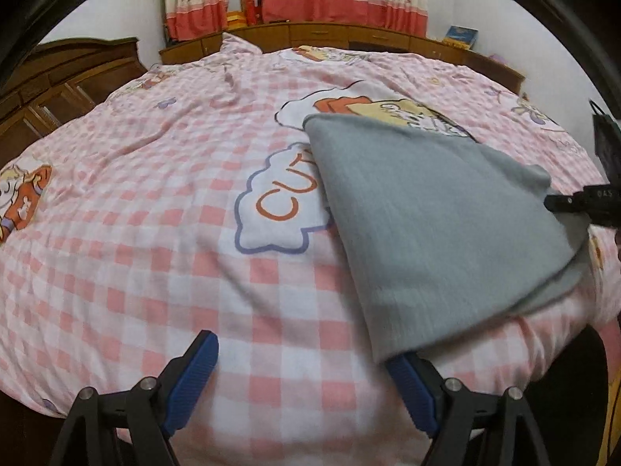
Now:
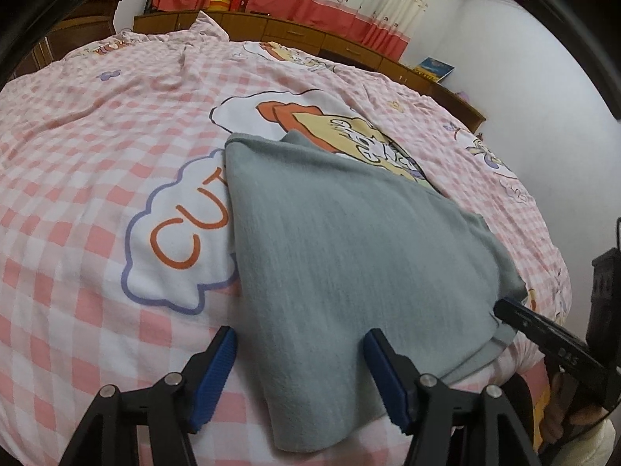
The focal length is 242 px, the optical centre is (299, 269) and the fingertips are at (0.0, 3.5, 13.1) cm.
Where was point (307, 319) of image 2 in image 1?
[395, 240]
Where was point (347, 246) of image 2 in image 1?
[418, 189]
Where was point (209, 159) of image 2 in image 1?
[288, 150]
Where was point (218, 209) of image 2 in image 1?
[306, 179]
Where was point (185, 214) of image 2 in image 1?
[281, 185]
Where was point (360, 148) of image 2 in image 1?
[412, 124]
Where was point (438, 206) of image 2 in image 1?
[490, 158]
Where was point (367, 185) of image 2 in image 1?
[425, 146]
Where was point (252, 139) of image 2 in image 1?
[325, 116]
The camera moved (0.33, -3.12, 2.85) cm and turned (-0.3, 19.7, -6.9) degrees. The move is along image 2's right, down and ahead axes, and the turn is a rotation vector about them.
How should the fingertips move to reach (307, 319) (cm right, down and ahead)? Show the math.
Match in image 1: (395, 240)
Lens distortion: small
With the camera's turn undone = (395, 240) rotated by (0.3, -19.7, 6.9) degrees = (310, 247)
Disparity in y = 247 - 319 = -72 px
Pixels from centre = 247 - 269 = -22 px
Depth = (focal length * move down - pixels from centre * move ahead) / disparity = (242 * (-3.12) - (-22) * 2.85) / (-72) = (-755.04 - (-62.7)) / (-72) = -692.34 / (-72) = 9.6 cm
Right of the camera = (x - centre x) * depth / focal length = (307 - 299) * 9.6 / 242 = 0.3 cm
Down from the camera = (y - centre y) * depth / focal length = (319 - 269) * 9.6 / 242 = 2.0 cm
From the fingertips = (right, down, depth) - fingertips = (0.3, 2.0, 9.6) - (0.0, 3.5, 13.1) = (0.3, -1.5, -3.5) cm
Would the fingertips close on that exact spot? no
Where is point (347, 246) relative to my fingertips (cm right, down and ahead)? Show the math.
Match in image 1: (418, 189)
Lens distortion: too large to triangulate
Depth by eye ≈ 12.8 cm
Right of the camera = (x - centre x) * depth / focal length = (347 - 299) * 12.8 / 242 = 2.5 cm
Down from the camera = (y - centre y) * depth / focal length = (246 - 269) * 12.8 / 242 = -1.2 cm
From the fingertips = (right, down, depth) - fingertips = (2.5, -1.2, 12.8) - (0.0, 3.5, 13.1) = (2.5, -4.7, -0.3) cm
Would the fingertips close on that exact spot? no
